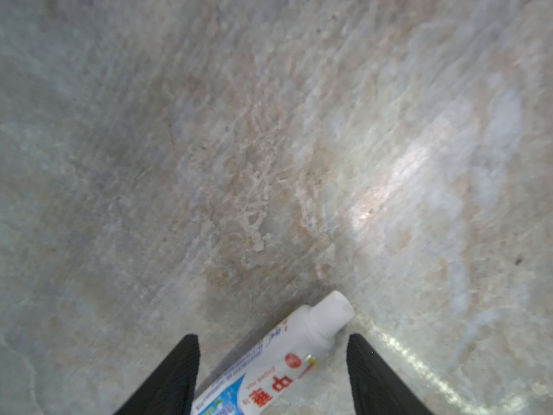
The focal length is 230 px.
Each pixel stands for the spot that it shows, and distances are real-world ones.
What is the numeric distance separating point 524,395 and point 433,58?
14.3 cm

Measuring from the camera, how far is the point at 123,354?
11.0 centimetres

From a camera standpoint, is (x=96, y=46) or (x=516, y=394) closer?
(x=96, y=46)

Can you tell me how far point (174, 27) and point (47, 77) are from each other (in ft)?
0.161

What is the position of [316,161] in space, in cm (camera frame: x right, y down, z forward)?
(1.4, -1.5, 8.4)

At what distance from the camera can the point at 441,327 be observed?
9.9cm

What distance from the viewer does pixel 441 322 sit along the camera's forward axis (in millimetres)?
98

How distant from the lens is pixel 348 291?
9.6cm

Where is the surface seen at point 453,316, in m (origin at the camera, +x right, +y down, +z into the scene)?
(0.074, 0.043, 0.097)

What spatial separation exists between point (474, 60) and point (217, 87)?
83mm

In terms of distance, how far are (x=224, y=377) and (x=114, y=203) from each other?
0.085 m

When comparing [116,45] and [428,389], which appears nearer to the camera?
[116,45]

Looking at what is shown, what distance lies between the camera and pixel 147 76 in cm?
8.0

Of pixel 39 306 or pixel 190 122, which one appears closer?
pixel 190 122

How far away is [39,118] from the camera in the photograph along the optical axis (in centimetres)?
8.5

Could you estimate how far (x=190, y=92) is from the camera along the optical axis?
0.081 meters

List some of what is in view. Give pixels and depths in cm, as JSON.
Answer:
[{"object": "white toothpaste tube", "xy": [282, 359], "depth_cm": 8.8}]

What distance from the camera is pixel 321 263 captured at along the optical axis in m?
0.094
